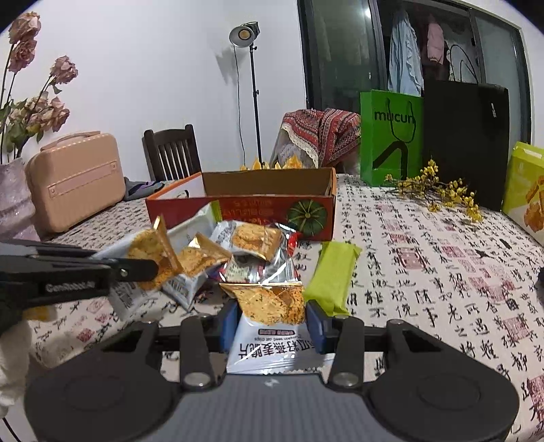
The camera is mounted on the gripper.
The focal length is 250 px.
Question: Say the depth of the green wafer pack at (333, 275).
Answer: 256 mm

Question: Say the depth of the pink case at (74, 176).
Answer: 522 mm

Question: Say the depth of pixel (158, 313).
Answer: 253 mm

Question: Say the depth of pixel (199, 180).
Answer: 599 mm

